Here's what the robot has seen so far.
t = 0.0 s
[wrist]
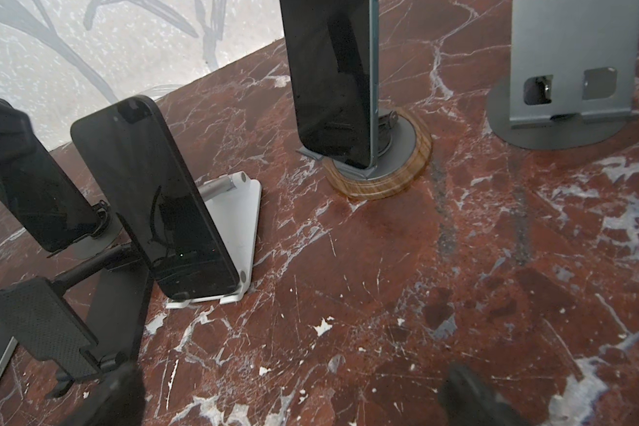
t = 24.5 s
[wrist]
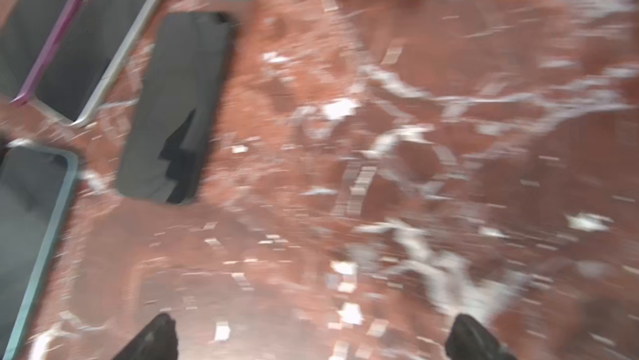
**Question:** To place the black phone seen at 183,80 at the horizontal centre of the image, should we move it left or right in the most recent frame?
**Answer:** right

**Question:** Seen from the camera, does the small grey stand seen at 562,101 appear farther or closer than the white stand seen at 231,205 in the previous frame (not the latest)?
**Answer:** closer

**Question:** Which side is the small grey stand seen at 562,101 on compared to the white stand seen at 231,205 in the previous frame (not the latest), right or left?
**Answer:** right

